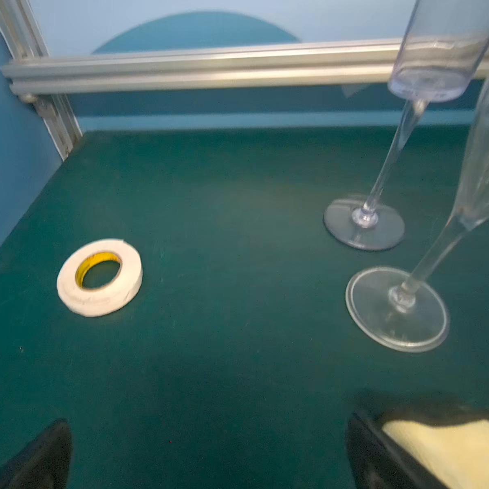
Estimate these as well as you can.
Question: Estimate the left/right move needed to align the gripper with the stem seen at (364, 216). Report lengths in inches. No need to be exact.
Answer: 6 in to the right

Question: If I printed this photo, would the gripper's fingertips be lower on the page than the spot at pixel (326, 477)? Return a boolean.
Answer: False

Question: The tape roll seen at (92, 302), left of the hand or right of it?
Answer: Left

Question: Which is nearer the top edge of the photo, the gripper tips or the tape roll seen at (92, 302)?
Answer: The tape roll seen at (92, 302)

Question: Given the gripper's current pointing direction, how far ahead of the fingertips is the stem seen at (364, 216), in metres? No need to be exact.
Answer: 0.19 m

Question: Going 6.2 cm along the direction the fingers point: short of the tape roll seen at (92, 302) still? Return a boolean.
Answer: True

